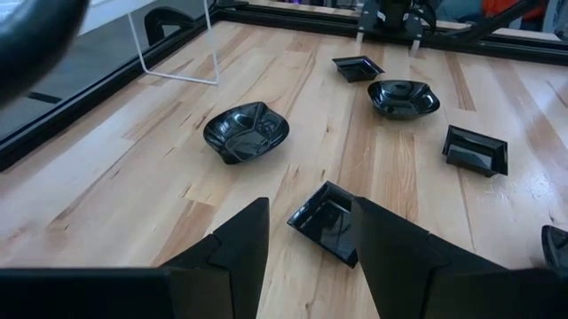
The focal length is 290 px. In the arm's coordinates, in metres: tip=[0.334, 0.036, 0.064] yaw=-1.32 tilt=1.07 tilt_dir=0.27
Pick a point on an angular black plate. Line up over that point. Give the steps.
Angular black plate: at (320, 220)
Going straight down, the gripper lands at: (309, 305)
Gap right in the image ≈ 0.013 m
Gap up in the image ≈ 0.068 m
Image right, in the arm's axes = (cos(yaw), sin(yaw)) = (cos(-1.32), sin(-1.32)) = (0.248, -0.969)
Image up, in the arm's axes = (-sin(yaw), cos(yaw)) = (0.969, 0.248)
Move = gap right * image right + gap up * image up = 0.013 * (0.248, -0.969) + 0.068 * (0.969, 0.248) = (0.069, 0.004) m
Target = tip + move = (0.334, 0.036) + (0.069, 0.004) = (0.403, 0.040) m
Length of the move = sqrt(0.069^2 + 0.004^2) = 0.069 m
Lined up before the move (within 0.02 m)? 0.069 >= 0.02, so no
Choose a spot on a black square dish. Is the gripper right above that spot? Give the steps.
Black square dish: at (358, 67)
Going straight down, the gripper lands at: (309, 305)
Gap right in the image ≈ 0.097 m
Gap up in the image ≈ 0.355 m
Image right, in the arm's axes = (cos(yaw), sin(yaw)) = (cos(-1.32), sin(-1.32)) = (0.248, -0.969)
Image up, in the arm's axes = (-sin(yaw), cos(yaw)) = (0.969, 0.248)
Move = gap right * image right + gap up * image up = 0.097 * (0.248, -0.969) + 0.355 * (0.969, 0.248) = (0.368, -0.006) m
Target = tip + move = (0.334, 0.036) + (0.368, -0.006) = (0.702, 0.030) m
Length of the move = sqrt(0.368^2 + (-0.006)^2) = 0.368 m
Lined up (within 0.02 m)? 0.368 >= 0.02, so no
